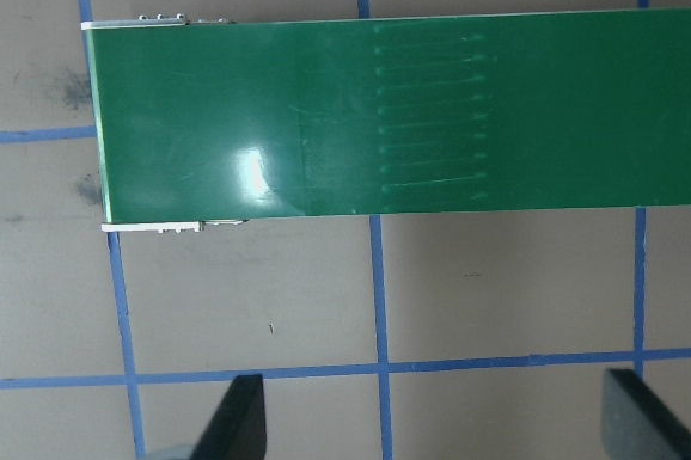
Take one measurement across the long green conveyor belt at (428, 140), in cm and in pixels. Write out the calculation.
Physical size ~ 14.6 cm
Edges: (425, 18), (431, 211)
Size in pixels = sqrt((431 - 425)**2 + (211 - 18)**2) = 193 px
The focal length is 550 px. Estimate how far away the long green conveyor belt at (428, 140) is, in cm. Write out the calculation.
Distance from the camera = focal length * physical size / size in pixels = 550 * 14.6 / 193 = 41.6 cm
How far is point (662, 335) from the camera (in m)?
0.516
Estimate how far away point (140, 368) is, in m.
0.523
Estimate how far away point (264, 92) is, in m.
0.420
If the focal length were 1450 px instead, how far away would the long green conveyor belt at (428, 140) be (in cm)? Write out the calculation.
Distance from the camera = focal length * physical size / size in pixels = 1450 * 14.6 / 193 = 109.7 cm
